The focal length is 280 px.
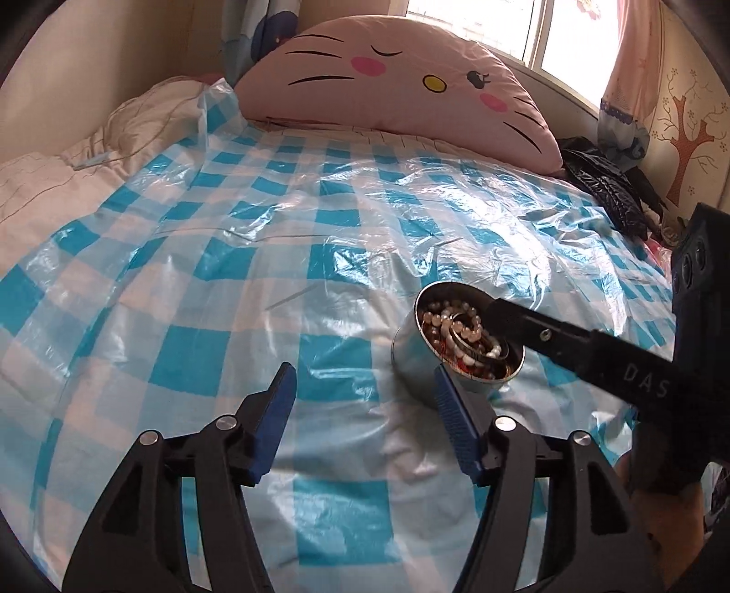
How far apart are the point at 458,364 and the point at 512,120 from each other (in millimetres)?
856

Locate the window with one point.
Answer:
[539,32]

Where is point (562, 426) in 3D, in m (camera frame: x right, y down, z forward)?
(0.175, 0.114, 0.181)

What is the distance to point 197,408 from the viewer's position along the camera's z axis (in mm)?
153

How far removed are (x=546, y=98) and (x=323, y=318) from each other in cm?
128.7

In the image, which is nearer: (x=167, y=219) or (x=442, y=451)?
(x=442, y=451)

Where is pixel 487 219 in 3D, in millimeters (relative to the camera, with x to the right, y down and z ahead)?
(211, -132, 434)

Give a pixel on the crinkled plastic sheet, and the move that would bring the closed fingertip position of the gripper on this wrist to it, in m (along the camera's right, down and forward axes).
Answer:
(410, 219), offset (0.069, -0.146, 0.258)

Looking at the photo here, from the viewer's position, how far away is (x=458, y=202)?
0.47m

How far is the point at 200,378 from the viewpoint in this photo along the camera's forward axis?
16.8 centimetres

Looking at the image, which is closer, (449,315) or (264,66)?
(449,315)

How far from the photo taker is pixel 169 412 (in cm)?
14.4

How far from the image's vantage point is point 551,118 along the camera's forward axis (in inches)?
31.43

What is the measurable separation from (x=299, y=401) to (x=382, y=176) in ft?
1.56

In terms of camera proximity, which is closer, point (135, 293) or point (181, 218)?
point (135, 293)

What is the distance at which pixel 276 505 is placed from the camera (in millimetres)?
114

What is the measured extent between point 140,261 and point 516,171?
35.46 inches

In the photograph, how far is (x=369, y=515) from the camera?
0.12 meters

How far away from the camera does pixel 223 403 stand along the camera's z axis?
0.16 meters
